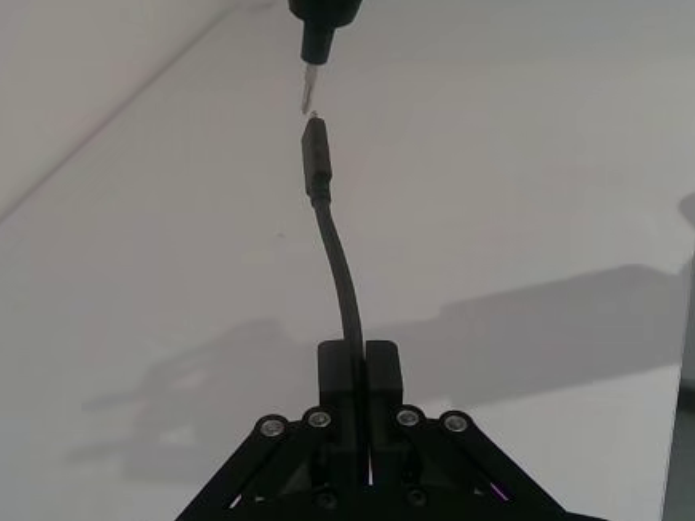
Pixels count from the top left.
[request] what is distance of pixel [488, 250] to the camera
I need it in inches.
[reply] Maybe 16.2 in.
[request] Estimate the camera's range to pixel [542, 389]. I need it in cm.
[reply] Close to 32.1 cm.
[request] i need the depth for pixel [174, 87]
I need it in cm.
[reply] 75.6 cm, roughly.
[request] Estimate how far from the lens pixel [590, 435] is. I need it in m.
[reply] That's 0.296 m.
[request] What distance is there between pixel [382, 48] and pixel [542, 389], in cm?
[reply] 48.1 cm or so.
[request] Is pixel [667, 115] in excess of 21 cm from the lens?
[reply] Yes
